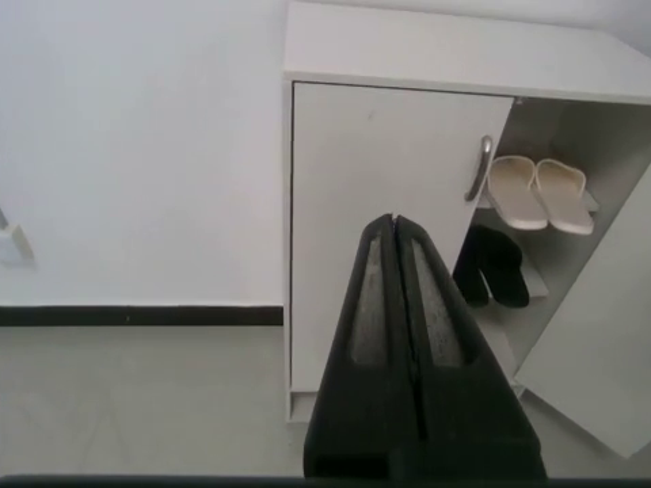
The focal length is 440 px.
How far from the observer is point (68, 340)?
1021mm

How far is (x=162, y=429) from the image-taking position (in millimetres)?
893

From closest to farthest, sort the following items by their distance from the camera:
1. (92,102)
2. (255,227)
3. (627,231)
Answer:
(627,231) < (92,102) < (255,227)

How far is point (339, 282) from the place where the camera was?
603mm

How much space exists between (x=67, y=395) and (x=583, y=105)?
1.105 metres

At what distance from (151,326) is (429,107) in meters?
0.852

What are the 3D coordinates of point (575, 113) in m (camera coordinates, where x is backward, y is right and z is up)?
(-0.702, 0.411, 0.215)

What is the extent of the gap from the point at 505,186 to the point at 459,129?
20.0cm

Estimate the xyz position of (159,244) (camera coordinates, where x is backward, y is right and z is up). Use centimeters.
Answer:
(-91.0, -32.9, -0.2)

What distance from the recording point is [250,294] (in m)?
1.021

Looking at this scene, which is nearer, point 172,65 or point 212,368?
point 172,65

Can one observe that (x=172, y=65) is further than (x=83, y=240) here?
No

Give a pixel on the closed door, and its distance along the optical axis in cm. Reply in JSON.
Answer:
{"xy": [346, 183], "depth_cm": 49.5}

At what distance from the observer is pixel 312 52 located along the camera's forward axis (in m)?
0.448

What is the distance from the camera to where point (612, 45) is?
1.911ft

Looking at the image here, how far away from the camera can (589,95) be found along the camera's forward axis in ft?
1.435

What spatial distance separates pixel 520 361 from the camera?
2.795 ft

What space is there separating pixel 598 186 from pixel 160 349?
91.9cm
